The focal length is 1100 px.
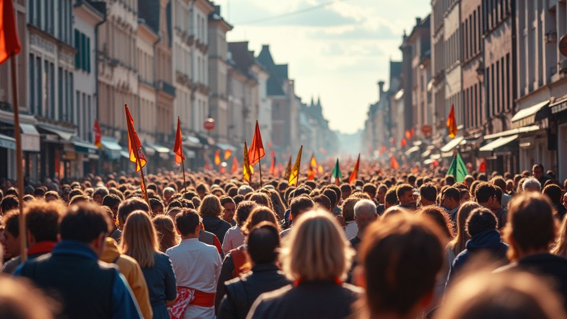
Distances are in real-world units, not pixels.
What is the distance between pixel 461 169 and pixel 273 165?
54.6 feet

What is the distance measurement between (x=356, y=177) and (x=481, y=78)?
19.4 metres

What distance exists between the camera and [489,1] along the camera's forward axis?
1771 inches

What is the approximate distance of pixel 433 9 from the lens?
77399mm

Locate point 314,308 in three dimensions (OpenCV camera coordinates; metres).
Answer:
(0.14, 0.66, 4.90)

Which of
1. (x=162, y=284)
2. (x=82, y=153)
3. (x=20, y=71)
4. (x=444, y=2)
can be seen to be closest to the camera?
(x=162, y=284)

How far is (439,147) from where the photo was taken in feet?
218

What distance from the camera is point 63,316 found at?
5.51 m

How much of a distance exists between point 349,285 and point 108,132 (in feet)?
161

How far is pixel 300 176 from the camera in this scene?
38414mm

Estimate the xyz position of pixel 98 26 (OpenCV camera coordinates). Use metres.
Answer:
(-8.55, -6.16, 50.64)

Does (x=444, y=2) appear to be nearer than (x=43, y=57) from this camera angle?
No

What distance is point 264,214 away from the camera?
8117mm

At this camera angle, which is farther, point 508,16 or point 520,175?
point 508,16

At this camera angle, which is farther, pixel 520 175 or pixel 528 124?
pixel 528 124

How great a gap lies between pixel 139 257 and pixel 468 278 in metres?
4.92

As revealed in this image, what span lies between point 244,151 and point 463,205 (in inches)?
503

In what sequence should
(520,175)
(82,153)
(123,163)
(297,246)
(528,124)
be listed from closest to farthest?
(297,246) → (520,175) → (528,124) → (82,153) → (123,163)

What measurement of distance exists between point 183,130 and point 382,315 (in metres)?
75.0

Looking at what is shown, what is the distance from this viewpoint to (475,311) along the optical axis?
2728mm

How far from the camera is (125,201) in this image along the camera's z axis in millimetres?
9473

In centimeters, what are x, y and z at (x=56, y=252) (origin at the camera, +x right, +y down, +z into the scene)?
(-114, 47, 551)

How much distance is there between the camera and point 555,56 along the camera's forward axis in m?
31.5
